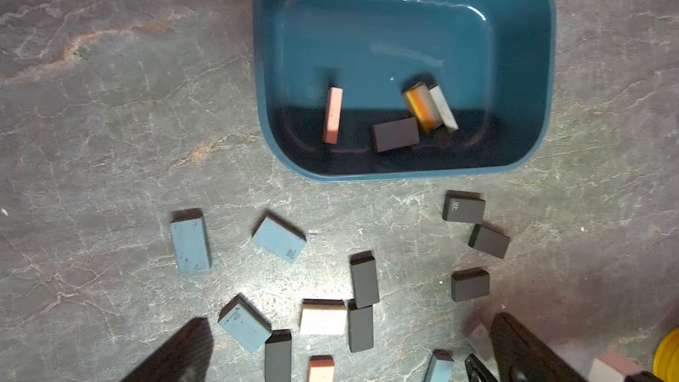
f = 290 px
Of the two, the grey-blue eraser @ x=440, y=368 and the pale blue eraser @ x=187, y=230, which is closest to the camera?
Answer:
pale blue eraser
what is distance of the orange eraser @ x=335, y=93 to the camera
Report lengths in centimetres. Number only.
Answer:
24.2
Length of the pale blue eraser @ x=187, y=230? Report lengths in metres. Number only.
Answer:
0.043
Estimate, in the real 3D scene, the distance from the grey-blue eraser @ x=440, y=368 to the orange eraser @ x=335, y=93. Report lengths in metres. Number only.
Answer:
0.304
